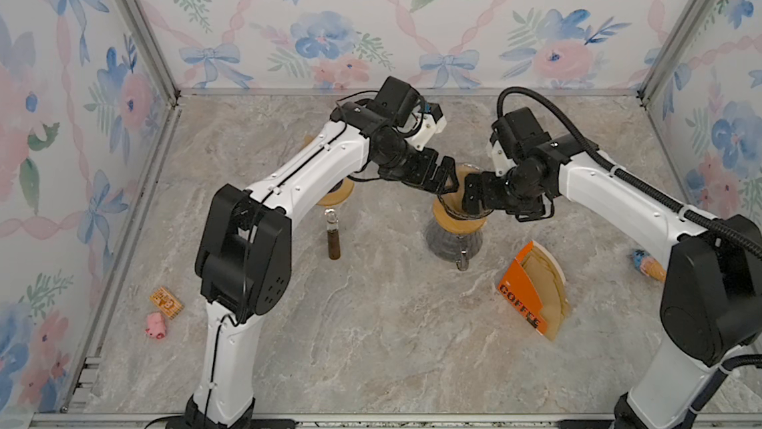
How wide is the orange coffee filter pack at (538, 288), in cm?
14.4
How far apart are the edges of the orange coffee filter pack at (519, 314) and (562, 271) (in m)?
0.108
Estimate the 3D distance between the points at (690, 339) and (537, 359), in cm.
38.4
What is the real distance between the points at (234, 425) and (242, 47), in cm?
81.1
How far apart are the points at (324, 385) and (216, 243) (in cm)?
40.4
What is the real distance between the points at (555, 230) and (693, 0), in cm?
58.0
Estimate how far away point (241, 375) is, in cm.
62.0
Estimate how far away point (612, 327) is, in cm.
88.2
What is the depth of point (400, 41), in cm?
117.9
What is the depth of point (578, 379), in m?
0.825
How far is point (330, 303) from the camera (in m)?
0.907
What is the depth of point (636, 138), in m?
1.161
